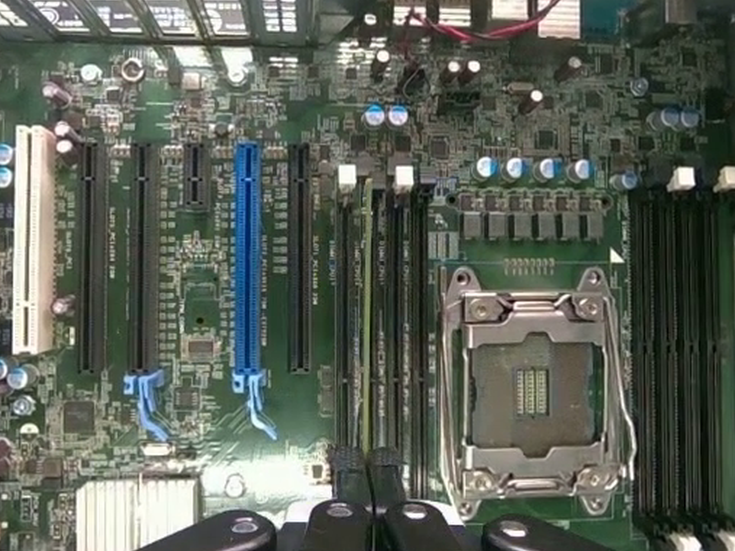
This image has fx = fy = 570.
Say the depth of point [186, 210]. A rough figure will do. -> 23 centimeters.
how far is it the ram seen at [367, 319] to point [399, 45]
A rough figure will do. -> 11 centimeters.
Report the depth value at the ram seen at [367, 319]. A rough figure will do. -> 23 centimeters.
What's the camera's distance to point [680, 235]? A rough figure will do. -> 25 centimeters.
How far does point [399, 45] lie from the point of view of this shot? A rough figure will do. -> 23 centimeters.
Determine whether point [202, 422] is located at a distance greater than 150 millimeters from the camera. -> Yes.
